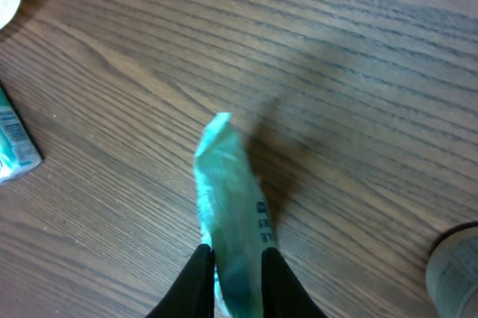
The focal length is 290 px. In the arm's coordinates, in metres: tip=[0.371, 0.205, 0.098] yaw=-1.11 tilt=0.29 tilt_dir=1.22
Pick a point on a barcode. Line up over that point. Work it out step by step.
Barcode: at (8, 121)
Where the gripper would land: (246, 261)
Error right in the image ≈ -0.208 m
Error up in the image ≈ 0.029 m
Image right, in the arm's axes = (cos(yaw), sin(yaw)) = (cos(-1.11), sin(-1.11)) = (0.445, -0.896)
Image up, in the arm's axes = (-sin(yaw), cos(yaw)) = (0.896, 0.445)
Move = error right × image right + error up × image up = -0.208 × (0.445, -0.896) + 0.029 × (0.896, 0.445) = (-0.067, 0.199) m
Goal = tip + move = (0.371, 0.205) + (-0.067, 0.199) = (0.304, 0.404) m
Distance to move = √((-0.067)² + 0.199²) = 0.210 m
Lined up already (within 0.02 m)? 0.210 ≥ 0.02, so no
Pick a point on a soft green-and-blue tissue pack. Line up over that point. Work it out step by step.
Soft green-and-blue tissue pack: at (0, 155)
Where the gripper would land: (246, 261)
Error right in the image ≈ -0.204 m
Error up in the image ≈ 0.006 m
Image right, in the arm's axes = (cos(yaw), sin(yaw)) = (cos(-1.11), sin(-1.11)) = (0.445, -0.896)
Image up, in the arm's axes = (-sin(yaw), cos(yaw)) = (0.896, 0.445)
Move = error right × image right + error up × image up = -0.204 × (0.445, -0.896) + 0.006 × (0.896, 0.445) = (-0.085, 0.185) m
Goal = tip + move = (0.371, 0.205) + (-0.085, 0.185) = (0.286, 0.390) m
Distance to move = √((-0.085)² + 0.185²) = 0.204 m
Lined up already (within 0.02 m)? 0.204 ≥ 0.02, so no
